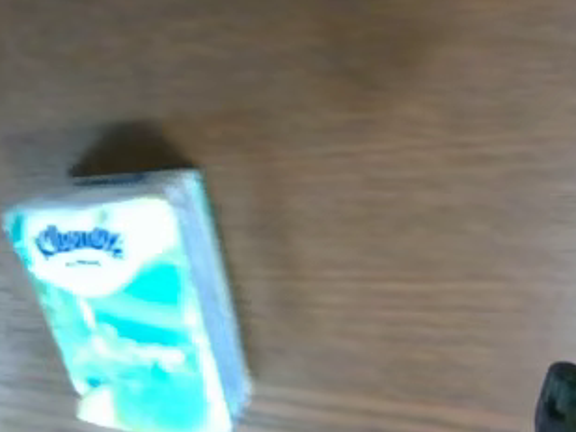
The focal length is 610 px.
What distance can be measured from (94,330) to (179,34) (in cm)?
8.3

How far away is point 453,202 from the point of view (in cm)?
14.9

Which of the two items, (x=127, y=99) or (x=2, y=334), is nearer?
(x=127, y=99)

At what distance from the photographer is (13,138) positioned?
18.4 centimetres

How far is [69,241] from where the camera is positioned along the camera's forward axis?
155mm

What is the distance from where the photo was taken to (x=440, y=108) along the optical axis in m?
0.140

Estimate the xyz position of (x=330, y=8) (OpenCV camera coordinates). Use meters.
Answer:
(0.010, -0.048, 0.137)

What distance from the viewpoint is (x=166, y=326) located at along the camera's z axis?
0.157 metres

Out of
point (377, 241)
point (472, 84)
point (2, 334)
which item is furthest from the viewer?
point (2, 334)

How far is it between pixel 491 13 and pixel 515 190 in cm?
4.1

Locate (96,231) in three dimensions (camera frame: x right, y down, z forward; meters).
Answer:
(-0.049, 0.004, 0.151)

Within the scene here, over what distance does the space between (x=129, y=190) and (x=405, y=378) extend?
9.3 centimetres

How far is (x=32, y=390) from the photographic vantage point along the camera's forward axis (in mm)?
235

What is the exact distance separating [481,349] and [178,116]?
10.1 centimetres

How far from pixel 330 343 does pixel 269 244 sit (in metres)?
0.034

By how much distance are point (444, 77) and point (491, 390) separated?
86 millimetres

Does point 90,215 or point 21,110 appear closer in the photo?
point 90,215

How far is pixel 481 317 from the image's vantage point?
16.0 centimetres

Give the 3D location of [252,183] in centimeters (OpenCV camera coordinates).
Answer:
(-1.0, -0.9, 16.4)

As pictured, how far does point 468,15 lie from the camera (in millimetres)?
129

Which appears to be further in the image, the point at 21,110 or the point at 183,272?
the point at 21,110

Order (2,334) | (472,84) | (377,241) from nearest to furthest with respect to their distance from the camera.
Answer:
(472,84)
(377,241)
(2,334)

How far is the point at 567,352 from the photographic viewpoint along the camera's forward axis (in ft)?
0.514
